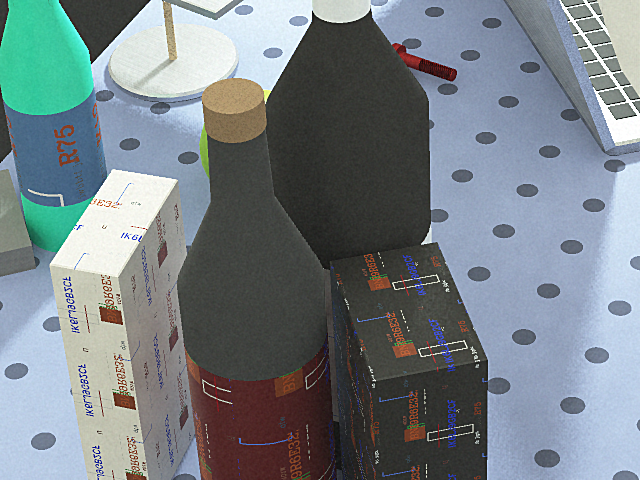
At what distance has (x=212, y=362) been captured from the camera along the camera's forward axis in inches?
38.89

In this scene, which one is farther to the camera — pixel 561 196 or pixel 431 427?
pixel 561 196

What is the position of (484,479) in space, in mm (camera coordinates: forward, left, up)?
(1014, -86, -126)

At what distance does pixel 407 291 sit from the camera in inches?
39.49

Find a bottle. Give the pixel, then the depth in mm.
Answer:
(253, 313), 963 mm

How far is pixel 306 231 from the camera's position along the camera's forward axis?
3.397 ft

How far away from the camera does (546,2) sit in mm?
1273

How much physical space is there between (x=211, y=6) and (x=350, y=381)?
14.96 inches

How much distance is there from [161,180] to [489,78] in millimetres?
445

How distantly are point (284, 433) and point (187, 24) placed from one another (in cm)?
57.6

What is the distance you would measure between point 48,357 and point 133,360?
7.72 inches

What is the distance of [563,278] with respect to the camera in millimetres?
1268

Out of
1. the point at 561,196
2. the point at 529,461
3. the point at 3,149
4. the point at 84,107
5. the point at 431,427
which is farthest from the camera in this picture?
the point at 3,149

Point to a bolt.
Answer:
(425,64)

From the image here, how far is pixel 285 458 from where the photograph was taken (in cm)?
102.6

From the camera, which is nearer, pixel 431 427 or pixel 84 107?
pixel 431 427

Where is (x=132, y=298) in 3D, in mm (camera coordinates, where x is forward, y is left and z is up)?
(1035, 100, -31)

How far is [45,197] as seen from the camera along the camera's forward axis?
1286 millimetres

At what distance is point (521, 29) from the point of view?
150.1 centimetres
